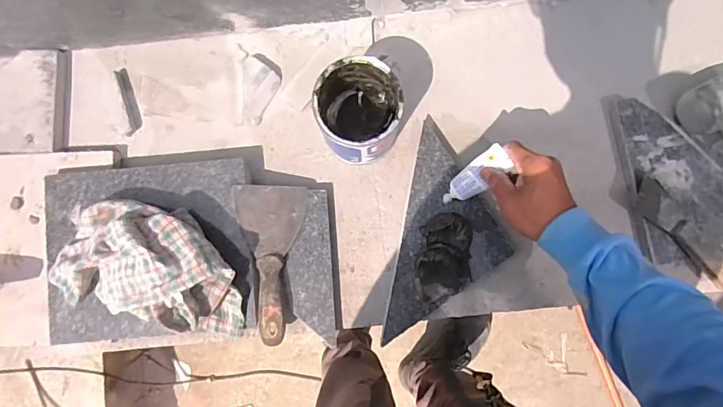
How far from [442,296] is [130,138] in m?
0.48

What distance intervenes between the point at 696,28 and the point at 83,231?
0.86 m

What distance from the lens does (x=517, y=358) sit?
1273mm

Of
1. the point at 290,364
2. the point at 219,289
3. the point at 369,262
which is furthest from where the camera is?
the point at 290,364

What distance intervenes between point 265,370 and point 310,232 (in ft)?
2.89

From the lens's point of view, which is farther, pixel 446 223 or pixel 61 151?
pixel 61 151

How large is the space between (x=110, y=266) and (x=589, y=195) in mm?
624

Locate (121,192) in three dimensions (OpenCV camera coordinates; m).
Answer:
(-0.312, -0.014, 0.558)

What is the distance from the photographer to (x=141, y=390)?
4.119 ft

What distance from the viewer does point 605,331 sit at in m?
0.40

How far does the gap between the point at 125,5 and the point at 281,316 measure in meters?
0.43

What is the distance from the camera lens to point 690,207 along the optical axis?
55.6 cm

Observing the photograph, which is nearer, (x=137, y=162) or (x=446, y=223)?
(x=446, y=223)

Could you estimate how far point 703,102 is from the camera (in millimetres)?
529

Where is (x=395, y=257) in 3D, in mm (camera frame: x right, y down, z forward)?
(46, 72, 573)

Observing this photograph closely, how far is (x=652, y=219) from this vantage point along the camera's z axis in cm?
55.3

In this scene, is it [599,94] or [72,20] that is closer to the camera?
[72,20]

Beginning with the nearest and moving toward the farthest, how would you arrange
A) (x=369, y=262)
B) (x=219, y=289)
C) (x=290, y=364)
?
(x=219, y=289), (x=369, y=262), (x=290, y=364)

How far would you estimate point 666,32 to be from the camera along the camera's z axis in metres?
0.60

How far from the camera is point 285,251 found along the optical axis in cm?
55.8

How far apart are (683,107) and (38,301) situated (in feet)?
2.87

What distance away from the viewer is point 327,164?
59.6 cm

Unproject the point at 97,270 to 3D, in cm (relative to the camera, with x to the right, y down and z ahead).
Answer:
(-32.0, 8.1, 51.9)
